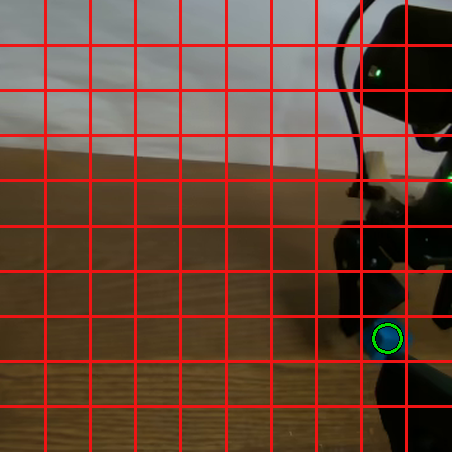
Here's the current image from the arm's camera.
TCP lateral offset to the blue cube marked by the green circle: 0.162 meters right
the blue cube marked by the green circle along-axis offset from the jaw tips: 0.198 meters
